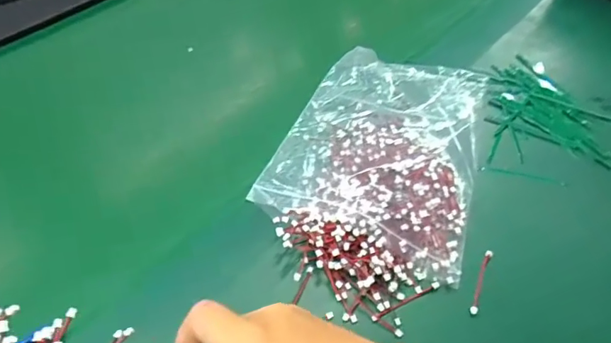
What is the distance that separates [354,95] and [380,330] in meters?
0.238

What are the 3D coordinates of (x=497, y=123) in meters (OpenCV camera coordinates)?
(0.190, -0.047, 0.478)

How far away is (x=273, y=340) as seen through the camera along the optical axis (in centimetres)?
24.5

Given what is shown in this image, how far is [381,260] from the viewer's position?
0.359 metres

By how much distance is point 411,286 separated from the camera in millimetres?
361

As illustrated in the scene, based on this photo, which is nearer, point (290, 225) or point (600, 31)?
point (290, 225)

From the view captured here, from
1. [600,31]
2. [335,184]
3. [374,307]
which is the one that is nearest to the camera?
[374,307]

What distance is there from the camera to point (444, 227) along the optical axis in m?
0.393

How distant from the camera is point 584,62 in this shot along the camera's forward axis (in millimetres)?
575

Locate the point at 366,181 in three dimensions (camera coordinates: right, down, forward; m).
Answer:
(0.051, 0.008, 0.399)

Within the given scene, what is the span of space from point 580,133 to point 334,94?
24.1 centimetres

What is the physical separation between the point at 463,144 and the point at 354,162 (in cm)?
11.1

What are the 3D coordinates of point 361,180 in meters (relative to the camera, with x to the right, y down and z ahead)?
(0.046, 0.007, 0.399)

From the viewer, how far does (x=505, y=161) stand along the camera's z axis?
1.457ft

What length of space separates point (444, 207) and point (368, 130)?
10.0 centimetres

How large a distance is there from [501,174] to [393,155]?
0.102 metres

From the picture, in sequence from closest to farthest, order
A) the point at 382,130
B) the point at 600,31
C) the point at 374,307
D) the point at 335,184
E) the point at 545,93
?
the point at 374,307
the point at 335,184
the point at 382,130
the point at 545,93
the point at 600,31

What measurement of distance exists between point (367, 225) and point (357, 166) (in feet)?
0.236

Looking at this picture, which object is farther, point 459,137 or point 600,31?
point 600,31

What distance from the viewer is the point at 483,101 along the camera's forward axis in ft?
1.620

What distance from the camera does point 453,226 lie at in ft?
1.282

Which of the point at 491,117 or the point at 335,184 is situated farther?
the point at 491,117

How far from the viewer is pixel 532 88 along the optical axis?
50.6 cm
